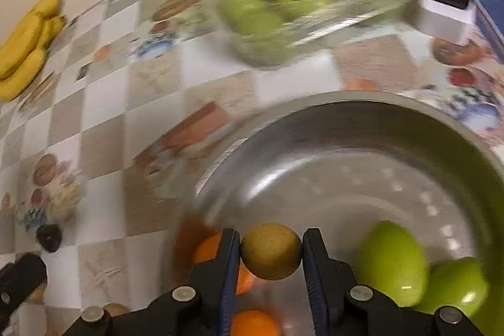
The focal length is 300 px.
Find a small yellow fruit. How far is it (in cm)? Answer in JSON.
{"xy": [270, 244], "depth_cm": 11.6}
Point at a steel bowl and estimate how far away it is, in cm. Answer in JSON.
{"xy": [338, 163], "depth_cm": 20.0}
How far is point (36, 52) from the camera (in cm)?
34.2
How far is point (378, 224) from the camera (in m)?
0.168
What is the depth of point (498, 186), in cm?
14.3
